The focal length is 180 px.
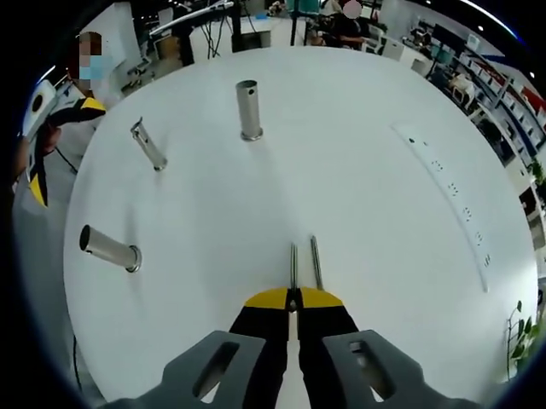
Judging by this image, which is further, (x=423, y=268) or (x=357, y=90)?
(x=357, y=90)

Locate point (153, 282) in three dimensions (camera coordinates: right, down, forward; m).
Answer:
(-0.113, 0.064, 0.116)

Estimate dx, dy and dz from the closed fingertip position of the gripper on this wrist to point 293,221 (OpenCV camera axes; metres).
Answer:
(0.003, -0.051, 0.022)

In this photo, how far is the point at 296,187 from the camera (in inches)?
6.35

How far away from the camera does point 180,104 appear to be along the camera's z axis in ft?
0.751

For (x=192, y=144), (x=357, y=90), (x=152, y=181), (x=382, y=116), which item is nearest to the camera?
(x=152, y=181)

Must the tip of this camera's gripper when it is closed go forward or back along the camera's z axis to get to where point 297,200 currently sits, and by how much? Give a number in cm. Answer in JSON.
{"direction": "forward", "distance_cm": 3.0}

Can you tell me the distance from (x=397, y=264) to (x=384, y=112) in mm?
238

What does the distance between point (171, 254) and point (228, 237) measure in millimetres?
54

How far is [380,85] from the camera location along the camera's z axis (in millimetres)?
293

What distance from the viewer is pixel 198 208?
149 mm

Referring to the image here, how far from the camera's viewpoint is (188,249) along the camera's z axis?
0.132 m

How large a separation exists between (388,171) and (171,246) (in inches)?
9.08

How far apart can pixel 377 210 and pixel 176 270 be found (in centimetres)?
18.5

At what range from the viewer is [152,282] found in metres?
0.116

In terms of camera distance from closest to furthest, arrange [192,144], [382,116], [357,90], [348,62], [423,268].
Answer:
[423,268] → [192,144] → [382,116] → [357,90] → [348,62]

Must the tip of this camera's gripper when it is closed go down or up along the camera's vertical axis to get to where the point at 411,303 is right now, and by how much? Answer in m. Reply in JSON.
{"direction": "down", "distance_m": 0.023}

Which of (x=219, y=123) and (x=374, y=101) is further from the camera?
(x=374, y=101)

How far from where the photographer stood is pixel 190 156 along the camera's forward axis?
0.577ft

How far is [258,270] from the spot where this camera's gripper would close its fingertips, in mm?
28

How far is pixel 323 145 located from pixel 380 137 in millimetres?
89

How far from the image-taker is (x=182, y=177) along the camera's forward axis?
0.163 m

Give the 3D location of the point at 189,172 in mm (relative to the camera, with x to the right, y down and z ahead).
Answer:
(-98, -37, 166)

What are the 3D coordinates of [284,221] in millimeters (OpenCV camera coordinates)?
(0, 11, 146)

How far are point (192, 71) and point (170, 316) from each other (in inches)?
19.32

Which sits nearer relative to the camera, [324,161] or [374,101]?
[324,161]

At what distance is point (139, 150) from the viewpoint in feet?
0.602
